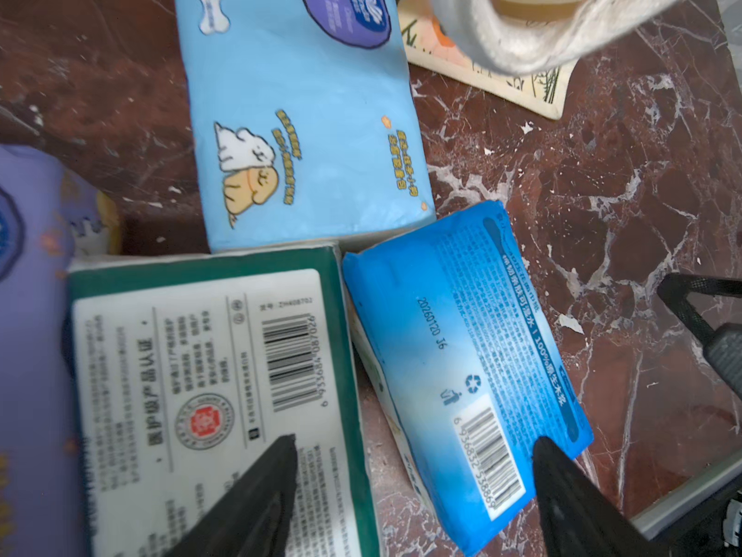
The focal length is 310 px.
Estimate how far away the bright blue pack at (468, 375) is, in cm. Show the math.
Actual size ≈ 12.5 cm
Edges: (412, 231), (521, 509)
Apparent size = sqrt((521 - 412)^2 + (509 - 231)^2) = 299 px
Depth = focal length * actual size / apparent size = 310 * 12.5 / 299 = 13.0 cm
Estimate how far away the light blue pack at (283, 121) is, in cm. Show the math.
Actual size ≈ 9.9 cm
Edges: (193, 134), (413, 104)
Apparent size = sqrt((413 - 193)^2 + (134 - 104)^2) = 222 px
Depth = focal length * actual size / apparent size = 310 * 9.9 / 222 = 13.8 cm
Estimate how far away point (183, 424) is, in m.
0.10
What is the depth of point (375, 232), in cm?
14.3
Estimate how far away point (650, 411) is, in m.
0.27
